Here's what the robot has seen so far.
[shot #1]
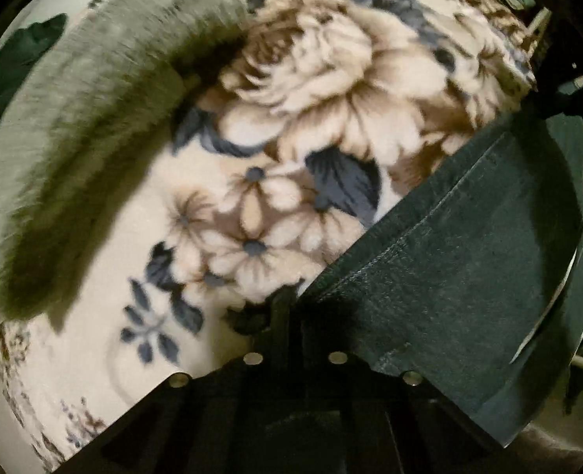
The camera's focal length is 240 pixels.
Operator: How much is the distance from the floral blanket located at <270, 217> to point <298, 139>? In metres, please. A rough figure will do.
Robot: I'd say 0.06 metres.
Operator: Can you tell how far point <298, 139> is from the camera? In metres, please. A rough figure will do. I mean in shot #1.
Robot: Close to 0.15 metres.
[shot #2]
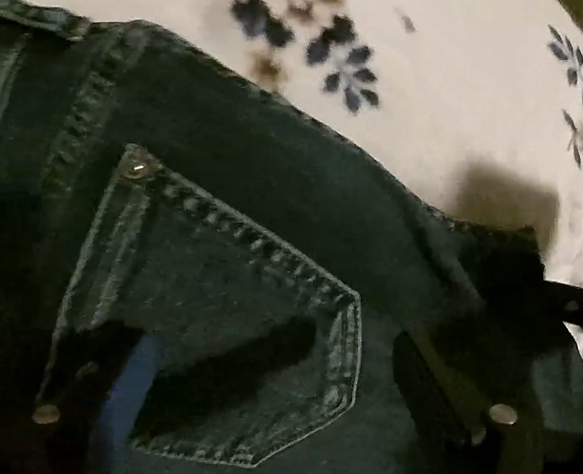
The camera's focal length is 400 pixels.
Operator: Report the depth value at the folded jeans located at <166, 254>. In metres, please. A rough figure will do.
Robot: Close to 0.13 metres.
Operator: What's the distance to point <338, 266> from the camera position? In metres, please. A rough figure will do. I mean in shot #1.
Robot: Estimated at 0.14 metres.
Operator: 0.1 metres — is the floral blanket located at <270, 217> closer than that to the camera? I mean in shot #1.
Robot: no
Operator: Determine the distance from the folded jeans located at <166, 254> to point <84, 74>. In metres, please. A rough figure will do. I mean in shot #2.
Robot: Looks like 0.07 metres.
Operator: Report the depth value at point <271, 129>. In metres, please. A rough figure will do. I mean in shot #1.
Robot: Point <271, 129> sits about 0.15 metres away.
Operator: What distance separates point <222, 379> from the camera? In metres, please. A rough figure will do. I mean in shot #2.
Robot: Point <222, 379> sits about 0.14 metres away.
